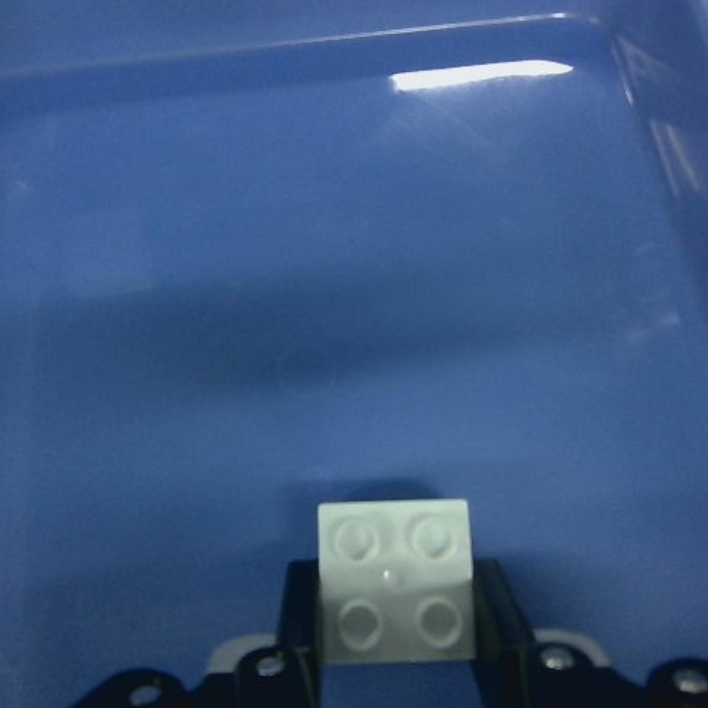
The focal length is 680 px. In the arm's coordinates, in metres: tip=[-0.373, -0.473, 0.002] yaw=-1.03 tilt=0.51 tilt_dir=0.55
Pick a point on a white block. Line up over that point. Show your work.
White block: at (397, 567)
Spot straight below the gripper: (393, 601)
Offset right in the picture: about 0.000 m
Offset up in the picture: about 0.006 m
Picture right, in the arm's axes = (cos(yaw), sin(yaw)) = (cos(-1.03), sin(-1.03)) = (0.515, -0.857)
Picture up, in the arm's axes = (-sin(yaw), cos(yaw)) = (0.857, 0.515)
Move = offset right * picture right + offset up * picture up = 0.000 * (0.515, -0.857) + 0.006 * (0.857, 0.515) = (0.005, 0.003) m
Target = tip + move = (-0.373, -0.473) + (0.005, 0.003) = (-0.368, -0.470) m
Length of the move = sqrt(0.005^2 + 0.003^2) = 0.006 m
Already lined up (within 0.02 m)? 0.006 < 0.02, so yes
